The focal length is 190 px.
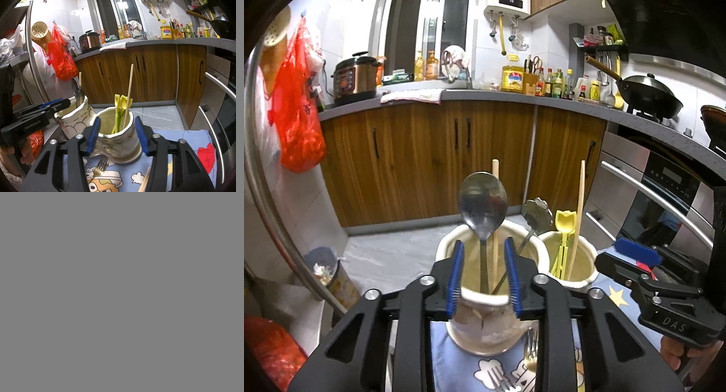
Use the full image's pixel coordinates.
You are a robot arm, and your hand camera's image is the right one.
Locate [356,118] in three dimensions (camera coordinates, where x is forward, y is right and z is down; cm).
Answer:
(65.8, -60.6, -37.9)

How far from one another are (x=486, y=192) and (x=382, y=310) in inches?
3.93

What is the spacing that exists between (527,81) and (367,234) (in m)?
1.535

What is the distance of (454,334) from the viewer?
17.7 cm

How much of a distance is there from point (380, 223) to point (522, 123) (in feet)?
3.322

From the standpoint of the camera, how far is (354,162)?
75.7 centimetres

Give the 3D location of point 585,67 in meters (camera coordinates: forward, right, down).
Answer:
(1.011, 0.772, -1.018)

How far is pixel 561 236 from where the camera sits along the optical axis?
204 mm

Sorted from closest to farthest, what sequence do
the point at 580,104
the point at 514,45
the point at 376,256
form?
the point at 580,104 → the point at 376,256 → the point at 514,45

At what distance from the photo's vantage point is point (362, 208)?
0.896 metres

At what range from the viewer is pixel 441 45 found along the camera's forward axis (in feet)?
3.609

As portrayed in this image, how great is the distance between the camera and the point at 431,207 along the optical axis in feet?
3.432

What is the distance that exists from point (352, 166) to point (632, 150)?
1.194 m

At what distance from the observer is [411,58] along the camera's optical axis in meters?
1.068

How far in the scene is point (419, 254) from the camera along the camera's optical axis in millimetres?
944

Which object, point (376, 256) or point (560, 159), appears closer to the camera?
point (560, 159)

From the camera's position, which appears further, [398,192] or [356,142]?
[398,192]
